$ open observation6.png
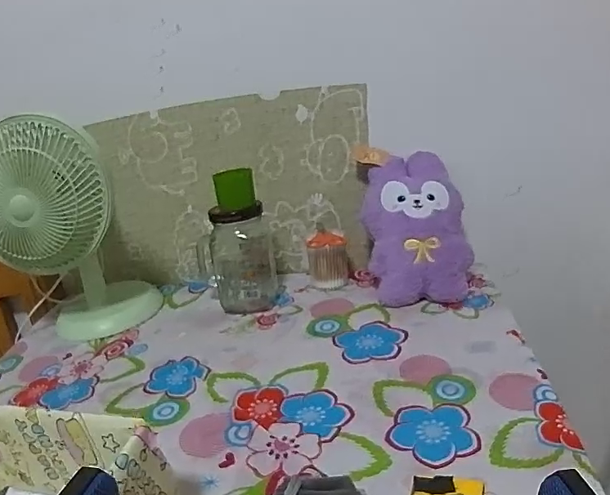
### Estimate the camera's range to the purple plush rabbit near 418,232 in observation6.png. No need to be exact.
633 mm

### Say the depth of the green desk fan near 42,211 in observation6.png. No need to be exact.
556 mm

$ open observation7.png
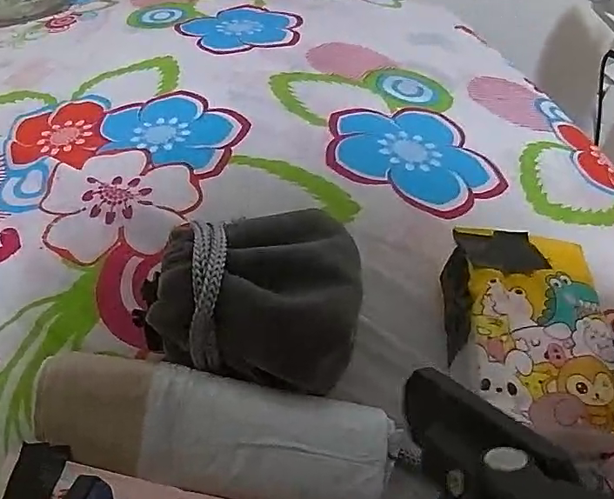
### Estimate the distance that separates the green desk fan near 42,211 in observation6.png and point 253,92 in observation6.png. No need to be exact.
344 mm

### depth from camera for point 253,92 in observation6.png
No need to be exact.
722 mm

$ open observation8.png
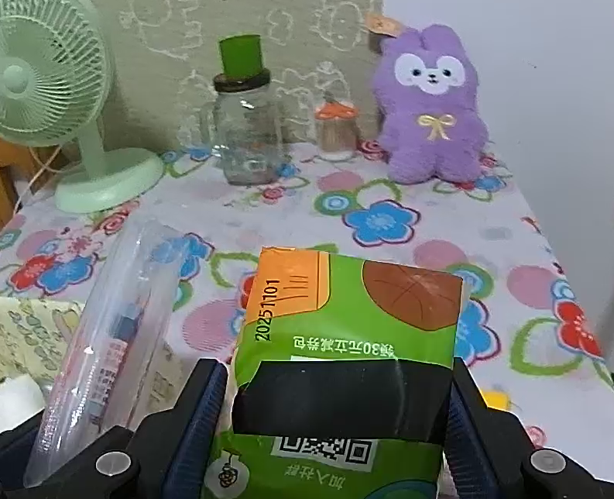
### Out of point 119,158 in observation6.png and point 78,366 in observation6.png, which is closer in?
Point 78,366 in observation6.png

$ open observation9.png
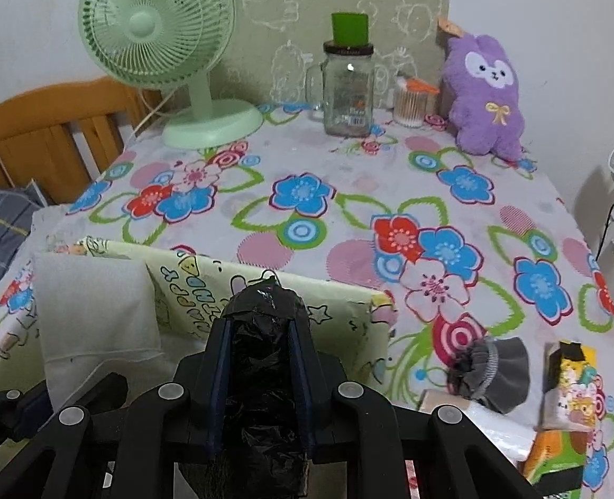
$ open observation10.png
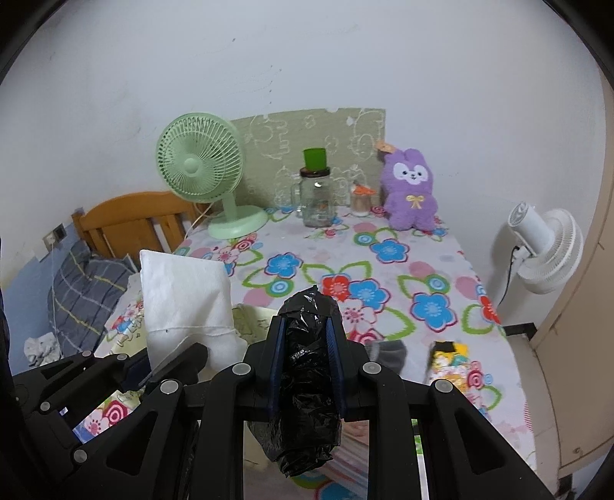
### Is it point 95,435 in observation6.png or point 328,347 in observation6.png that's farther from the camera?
Point 328,347 in observation6.png

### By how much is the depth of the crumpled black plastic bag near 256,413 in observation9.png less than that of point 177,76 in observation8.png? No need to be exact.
577 mm

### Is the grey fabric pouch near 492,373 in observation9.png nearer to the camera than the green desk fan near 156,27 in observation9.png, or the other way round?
The grey fabric pouch

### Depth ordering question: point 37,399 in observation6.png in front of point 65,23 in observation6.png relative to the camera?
Yes

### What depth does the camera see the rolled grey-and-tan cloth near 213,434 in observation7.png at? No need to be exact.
121 mm

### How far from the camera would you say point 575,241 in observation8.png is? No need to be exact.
780 mm

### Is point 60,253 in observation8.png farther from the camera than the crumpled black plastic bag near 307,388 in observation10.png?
Yes

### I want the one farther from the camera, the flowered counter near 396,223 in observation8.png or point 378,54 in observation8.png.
Point 378,54 in observation8.png

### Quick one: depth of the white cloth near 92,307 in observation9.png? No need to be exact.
118 mm

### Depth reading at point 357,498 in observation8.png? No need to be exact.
85 mm

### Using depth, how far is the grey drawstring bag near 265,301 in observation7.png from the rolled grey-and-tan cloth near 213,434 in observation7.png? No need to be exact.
35 mm

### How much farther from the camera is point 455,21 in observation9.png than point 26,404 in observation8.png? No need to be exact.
126 mm

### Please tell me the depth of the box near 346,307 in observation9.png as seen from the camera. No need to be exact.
157 mm

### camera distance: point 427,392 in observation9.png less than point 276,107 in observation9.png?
Yes

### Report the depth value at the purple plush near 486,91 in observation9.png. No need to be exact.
399 mm

